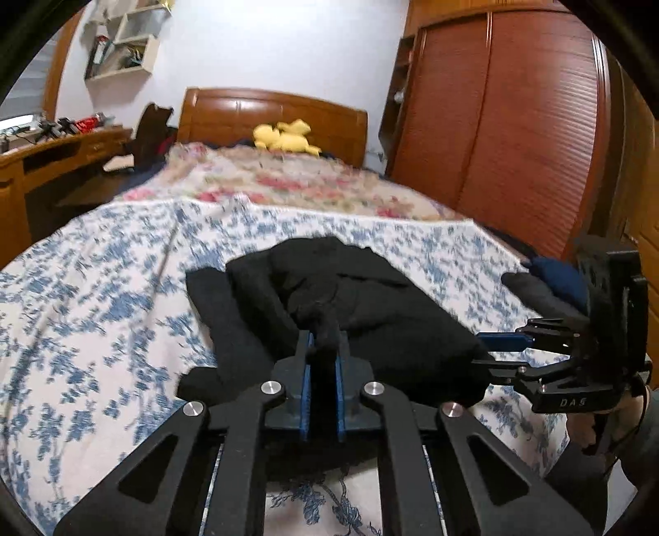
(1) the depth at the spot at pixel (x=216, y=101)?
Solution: 1.285 m.
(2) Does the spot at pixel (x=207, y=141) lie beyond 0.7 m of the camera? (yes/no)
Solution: Yes.
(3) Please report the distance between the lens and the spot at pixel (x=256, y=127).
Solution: 1.452 m.
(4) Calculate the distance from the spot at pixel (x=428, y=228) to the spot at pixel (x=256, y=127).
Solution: 1.365 m.
